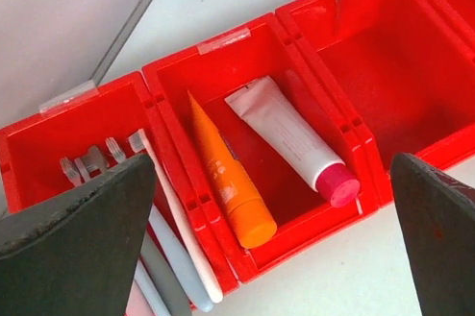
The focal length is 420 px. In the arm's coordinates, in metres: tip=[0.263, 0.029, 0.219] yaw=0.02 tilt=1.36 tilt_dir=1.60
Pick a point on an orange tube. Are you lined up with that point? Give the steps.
Orange tube: at (250, 219)
Where the gripper would land if lowered vertically: (284, 253)
Error right in the image ≈ -0.022 m
Error up in the image ≈ 0.016 m
Image right, in the arm's axes = (cos(yaw), sin(yaw)) = (cos(0.02), sin(0.02)) = (1.000, 0.020)
Image up, in the arm's axes = (-sin(yaw), cos(yaw)) = (-0.020, 1.000)
Move = error right × image right + error up × image up = -0.022 × (1.000, 0.020) + 0.016 × (-0.020, 1.000) = (-0.022, 0.016) m
Goal = tip + move = (0.263, 0.029) + (-0.022, 0.016) = (0.241, 0.045) m
Length of the move = √((-0.022)² + 0.016²) = 0.027 m
Lined up (within 0.02 m)? 0.027 ≥ 0.02, so no
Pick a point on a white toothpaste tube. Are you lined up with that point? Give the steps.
White toothpaste tube: at (259, 104)
Where the gripper would land if lowered vertically: (284, 253)
Error right in the image ≈ -0.020 m
Error up in the image ≈ 0.131 m
Image right, in the arm's axes = (cos(yaw), sin(yaw)) = (cos(0.02), sin(0.02)) = (1.000, 0.020)
Image up, in the arm's axes = (-sin(yaw), cos(yaw)) = (-0.020, 1.000)
Move = error right × image right + error up × image up = -0.020 × (1.000, 0.020) + 0.131 × (-0.020, 1.000) = (-0.023, 0.131) m
Goal = tip + move = (0.263, 0.029) + (-0.023, 0.131) = (0.240, 0.160) m
Length of the move = √((-0.023)² + 0.131²) = 0.133 m
Lined up (within 0.02 m)? 0.133 ≥ 0.02, so no
